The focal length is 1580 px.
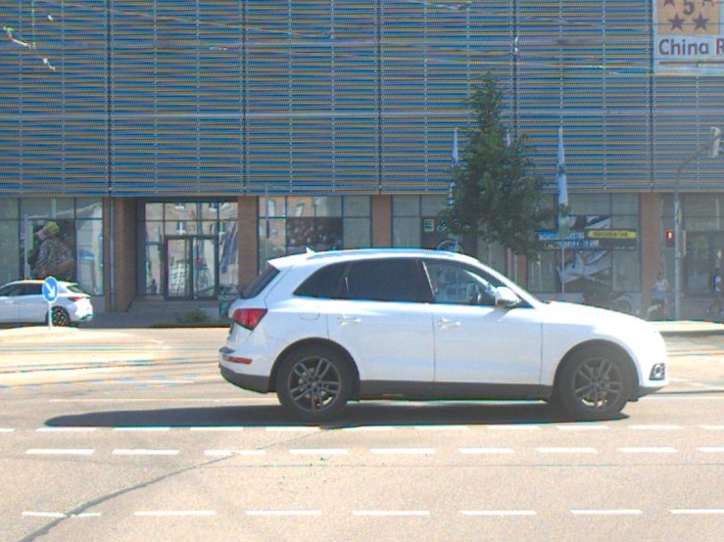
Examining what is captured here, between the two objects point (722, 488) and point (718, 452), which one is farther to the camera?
point (718, 452)

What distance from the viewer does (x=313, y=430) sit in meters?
14.6

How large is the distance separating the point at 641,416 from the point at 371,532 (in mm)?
7055

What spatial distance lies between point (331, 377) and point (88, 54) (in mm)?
50131

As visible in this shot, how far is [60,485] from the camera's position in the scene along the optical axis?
438 inches

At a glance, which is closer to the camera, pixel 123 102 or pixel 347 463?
pixel 347 463

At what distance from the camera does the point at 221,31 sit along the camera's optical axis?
6361cm

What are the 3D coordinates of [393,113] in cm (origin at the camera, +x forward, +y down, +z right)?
(6265, -591, 123)

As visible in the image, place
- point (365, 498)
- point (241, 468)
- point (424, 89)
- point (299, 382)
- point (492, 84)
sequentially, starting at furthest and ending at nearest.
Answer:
1. point (424, 89)
2. point (492, 84)
3. point (299, 382)
4. point (241, 468)
5. point (365, 498)

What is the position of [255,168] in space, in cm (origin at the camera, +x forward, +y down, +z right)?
(6312, -387, -421)

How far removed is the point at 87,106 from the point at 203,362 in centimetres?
4961

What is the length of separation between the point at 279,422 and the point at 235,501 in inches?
189

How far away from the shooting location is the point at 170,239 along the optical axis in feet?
217

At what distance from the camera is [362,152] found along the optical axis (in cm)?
6280

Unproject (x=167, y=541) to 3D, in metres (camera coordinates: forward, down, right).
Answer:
(8.98, 1.45, -1.09)

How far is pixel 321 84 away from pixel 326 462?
51.2 metres

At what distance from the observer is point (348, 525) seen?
9.44 m

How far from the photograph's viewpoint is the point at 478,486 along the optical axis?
11105mm

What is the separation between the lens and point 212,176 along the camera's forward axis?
6338cm

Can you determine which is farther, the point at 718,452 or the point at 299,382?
the point at 299,382

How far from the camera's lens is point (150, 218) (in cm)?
6618

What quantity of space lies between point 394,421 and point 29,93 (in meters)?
51.0

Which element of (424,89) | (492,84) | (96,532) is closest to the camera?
(96,532)
